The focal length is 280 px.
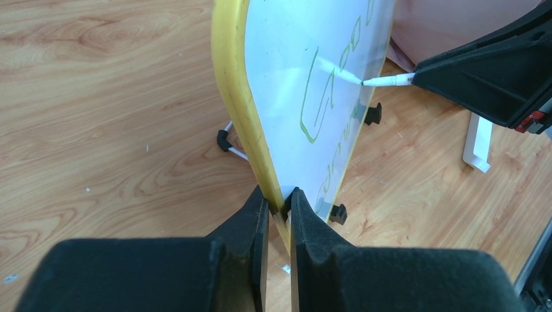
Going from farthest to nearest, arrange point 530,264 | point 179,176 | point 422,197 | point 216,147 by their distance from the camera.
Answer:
point 530,264
point 422,197
point 216,147
point 179,176

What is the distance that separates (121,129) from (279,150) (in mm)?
237

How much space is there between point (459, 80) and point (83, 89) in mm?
346

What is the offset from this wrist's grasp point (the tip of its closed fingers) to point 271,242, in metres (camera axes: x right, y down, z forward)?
(-0.009, 0.072, 0.152)

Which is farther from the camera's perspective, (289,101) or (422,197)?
(422,197)

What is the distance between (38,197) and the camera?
0.239 meters

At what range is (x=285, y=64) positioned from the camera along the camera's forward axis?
94 millimetres

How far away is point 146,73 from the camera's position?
31.0 centimetres

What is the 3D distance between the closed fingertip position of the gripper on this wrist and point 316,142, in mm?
37

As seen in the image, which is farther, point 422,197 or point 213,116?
point 422,197

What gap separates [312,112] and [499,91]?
0.171 metres

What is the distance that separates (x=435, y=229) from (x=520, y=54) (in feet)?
0.865

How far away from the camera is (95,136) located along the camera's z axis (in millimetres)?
270

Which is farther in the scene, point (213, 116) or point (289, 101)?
point (213, 116)

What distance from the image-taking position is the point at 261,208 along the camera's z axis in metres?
0.108

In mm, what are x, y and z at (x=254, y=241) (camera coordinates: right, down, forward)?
(-7, 23, 78)

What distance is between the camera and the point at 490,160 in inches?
18.93

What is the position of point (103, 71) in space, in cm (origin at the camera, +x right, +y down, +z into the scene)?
(-18.7, -9.2, 29.3)

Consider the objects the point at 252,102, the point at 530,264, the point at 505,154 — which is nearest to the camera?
the point at 252,102

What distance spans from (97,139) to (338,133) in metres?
0.228

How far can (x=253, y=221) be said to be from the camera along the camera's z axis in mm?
93

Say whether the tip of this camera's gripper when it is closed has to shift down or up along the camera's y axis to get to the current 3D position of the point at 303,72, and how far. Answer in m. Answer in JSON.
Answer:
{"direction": "up", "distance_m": 0.053}

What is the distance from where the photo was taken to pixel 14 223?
228 millimetres

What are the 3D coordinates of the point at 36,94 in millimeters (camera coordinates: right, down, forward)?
(-232, -61, 264)

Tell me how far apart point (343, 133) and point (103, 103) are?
9.46 inches

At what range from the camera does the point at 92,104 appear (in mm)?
278

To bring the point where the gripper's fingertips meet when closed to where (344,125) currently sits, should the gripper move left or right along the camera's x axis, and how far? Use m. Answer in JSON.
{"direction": "right", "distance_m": 0.053}
